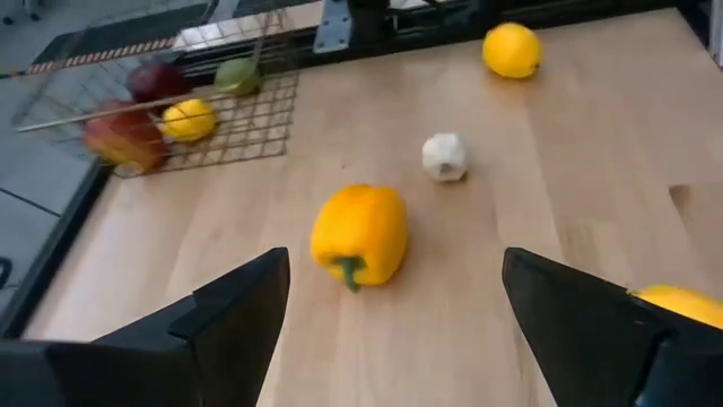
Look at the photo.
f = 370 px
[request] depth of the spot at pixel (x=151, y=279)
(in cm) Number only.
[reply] 38.4
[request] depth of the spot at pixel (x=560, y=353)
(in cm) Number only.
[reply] 8.2
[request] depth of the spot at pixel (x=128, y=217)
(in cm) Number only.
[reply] 44.5
